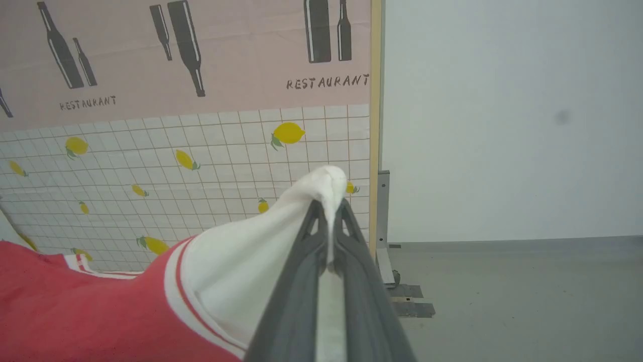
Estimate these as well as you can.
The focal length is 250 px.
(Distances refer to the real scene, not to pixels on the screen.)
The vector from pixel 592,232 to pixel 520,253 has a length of 9 in.
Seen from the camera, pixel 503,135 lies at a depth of 27 in.
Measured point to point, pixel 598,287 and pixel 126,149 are 57 in apart.
